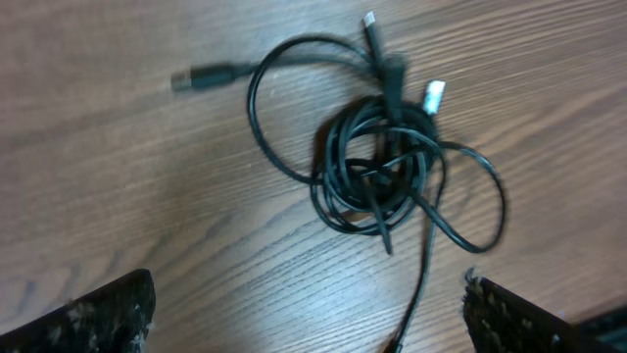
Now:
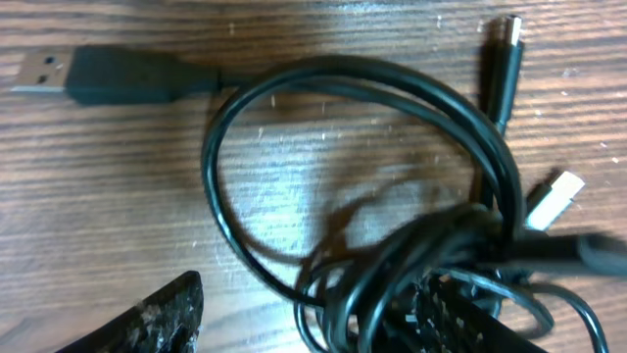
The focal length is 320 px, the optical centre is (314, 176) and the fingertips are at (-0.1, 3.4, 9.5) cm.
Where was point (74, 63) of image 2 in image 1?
[191, 74]
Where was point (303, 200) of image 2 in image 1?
[301, 126]
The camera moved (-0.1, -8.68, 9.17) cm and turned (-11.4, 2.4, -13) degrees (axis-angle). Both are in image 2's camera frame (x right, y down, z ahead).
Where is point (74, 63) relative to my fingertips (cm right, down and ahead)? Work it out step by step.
Match in image 1: (191, 74)
Lens distortion: small
Without the rotation = (191, 74) rotated by (11.4, -2.4, 13) degrees = (199, -35)
Disparity in x = 199 - 74 = 125 px
Pixels from centre = 199 - 314 = -115 px
Depth = (focal length * move right - pixels from centre * move ahead) / disparity = (320 * (-0.1) - (-115) * 9.17) / 125 = (-32 - (-1054.55)) / 125 = 1022.55 / 125 = 8.2 cm
Right of the camera = (x - centre x) * depth / focal length = (74 - 314) * 8.2 / 320 = -6.1 cm
Down from the camera = (y - centre y) * depth / focal length = (63 - 176) * 8.2 / 320 = -2.9 cm
Offset = (right, down, depth) - fingertips = (-6.1, -2.9, 8.2) - (-0.1, 3.4, 9.5) = (-6.0, -6.3, -1.3) cm
Between the fingers? no
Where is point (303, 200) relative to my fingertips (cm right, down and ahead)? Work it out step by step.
Match in image 1: (301, 126)
Lens distortion: small
Without the rotation = (301, 126) rotated by (11.4, -2.4, 13) degrees = (306, 55)
Disparity in y = 55 - 200 = -145 px
Pixels from centre = 55 - 176 = -121 px
Depth = (focal length * move down - pixels from centre * move ahead) / disparity = (320 * (-8.68) - (-121) * 9.17) / (-145) = (-2777.6 - (-1109.57)) / (-145) = -1668.03 / (-145) = 11.5 cm
Right of the camera = (x - centre x) * depth / focal length = (303 - 314) * 11.5 / 320 = -0.4 cm
Down from the camera = (y - centre y) * depth / focal length = (200 - 176) * 11.5 / 320 = 0.9 cm
Offset = (right, down, depth) - fingertips = (-0.4, 0.9, 11.5) - (-0.1, 3.4, 9.5) = (-0.3, -2.5, 2.0) cm
Between the fingers? no
